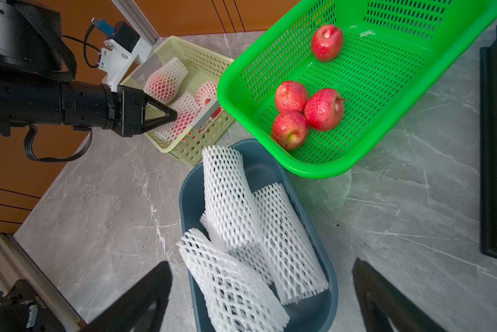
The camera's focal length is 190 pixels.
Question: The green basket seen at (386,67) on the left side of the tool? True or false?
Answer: false

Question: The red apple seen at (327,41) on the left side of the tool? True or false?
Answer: false

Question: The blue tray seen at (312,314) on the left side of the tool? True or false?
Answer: false

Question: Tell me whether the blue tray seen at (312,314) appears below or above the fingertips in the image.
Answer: below

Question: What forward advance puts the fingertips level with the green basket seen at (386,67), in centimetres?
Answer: 32.7

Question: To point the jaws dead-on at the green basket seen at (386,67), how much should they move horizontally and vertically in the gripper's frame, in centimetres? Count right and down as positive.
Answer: (22.8, -8.2)

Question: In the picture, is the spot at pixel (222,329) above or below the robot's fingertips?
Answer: below

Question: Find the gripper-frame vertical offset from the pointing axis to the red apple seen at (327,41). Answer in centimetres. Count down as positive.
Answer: -12.2

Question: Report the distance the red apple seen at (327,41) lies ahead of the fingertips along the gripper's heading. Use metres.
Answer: 0.354

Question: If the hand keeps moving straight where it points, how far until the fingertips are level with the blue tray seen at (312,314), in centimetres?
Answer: 6.6

